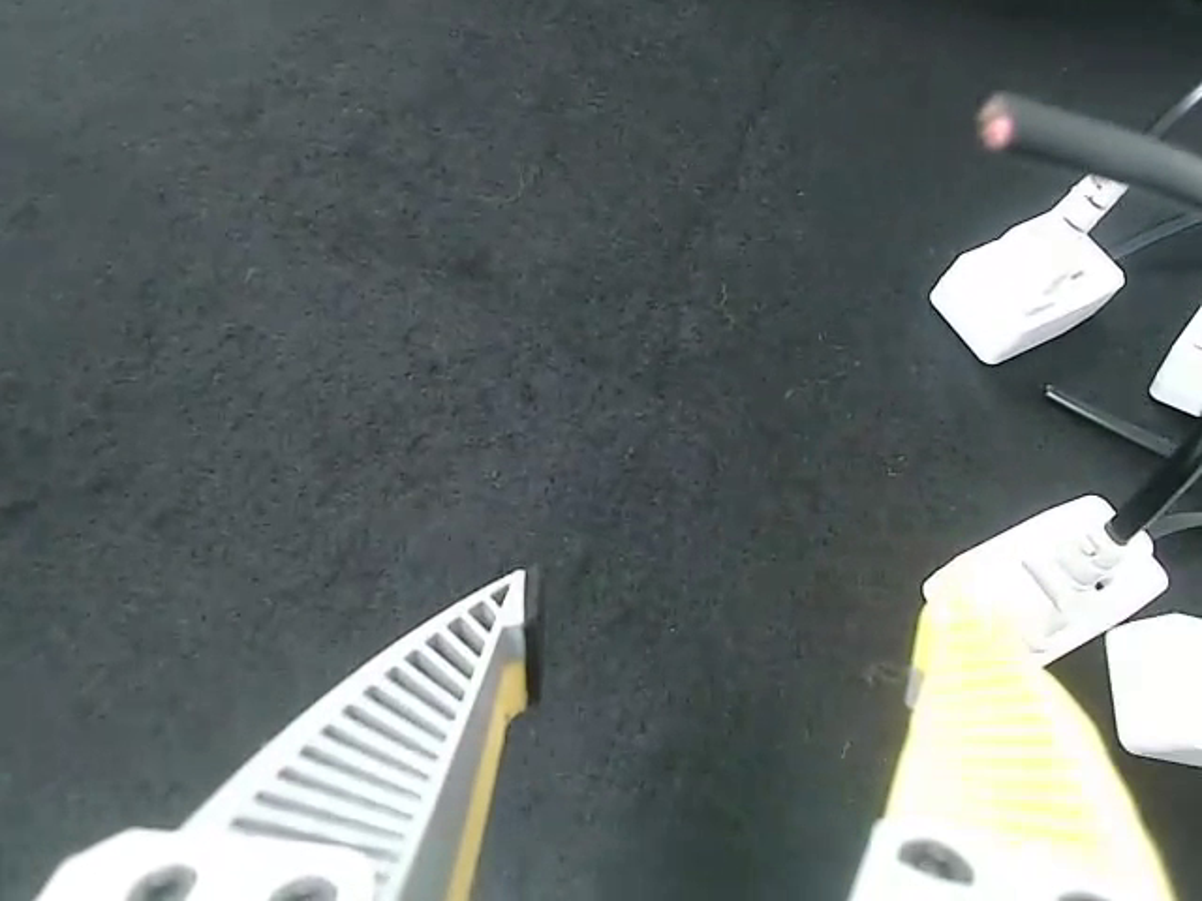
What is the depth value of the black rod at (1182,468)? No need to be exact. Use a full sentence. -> The z-distance from the camera to the black rod at (1182,468) is 0.14 metres.
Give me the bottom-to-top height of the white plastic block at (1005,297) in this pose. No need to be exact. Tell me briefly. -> The white plastic block at (1005,297) stands 0.03 metres high.
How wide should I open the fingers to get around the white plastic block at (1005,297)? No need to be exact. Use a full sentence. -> The breadth of the white plastic block at (1005,297) is about 0.03 metres.
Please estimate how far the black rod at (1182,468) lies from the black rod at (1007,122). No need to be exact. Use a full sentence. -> A straight line from the black rod at (1182,468) to the black rod at (1007,122) would be 0.10 metres long.
